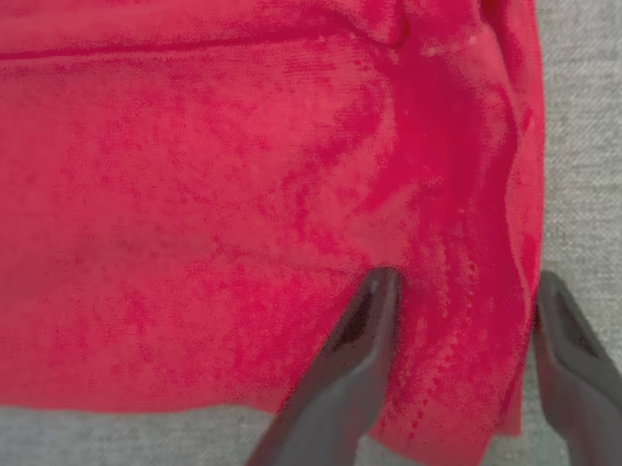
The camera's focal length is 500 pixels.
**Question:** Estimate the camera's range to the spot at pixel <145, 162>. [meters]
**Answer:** ~0.108 metres

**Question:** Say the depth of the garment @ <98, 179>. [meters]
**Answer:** ~0.110 metres

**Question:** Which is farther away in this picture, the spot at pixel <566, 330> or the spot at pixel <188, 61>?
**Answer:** the spot at pixel <188, 61>

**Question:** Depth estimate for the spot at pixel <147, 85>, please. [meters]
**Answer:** ~0.107 metres

